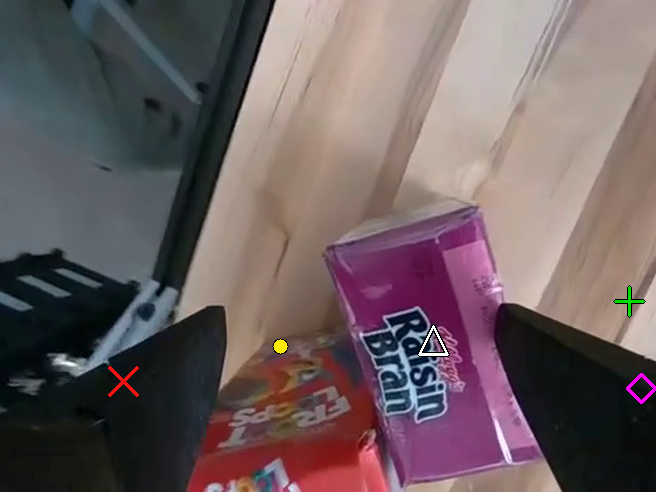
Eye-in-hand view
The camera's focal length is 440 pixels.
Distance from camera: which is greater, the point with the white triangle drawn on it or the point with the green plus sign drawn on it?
The point with the green plus sign drawn on it is more distant.
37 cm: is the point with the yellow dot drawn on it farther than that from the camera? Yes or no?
No.
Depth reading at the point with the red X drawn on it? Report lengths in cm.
Maybe 6.6 cm.
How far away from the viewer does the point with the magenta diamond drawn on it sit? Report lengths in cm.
Close to 6.5 cm.
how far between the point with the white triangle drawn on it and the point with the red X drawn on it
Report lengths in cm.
I get 7.5 cm.
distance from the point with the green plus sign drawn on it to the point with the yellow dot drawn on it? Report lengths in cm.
It's about 17.7 cm.
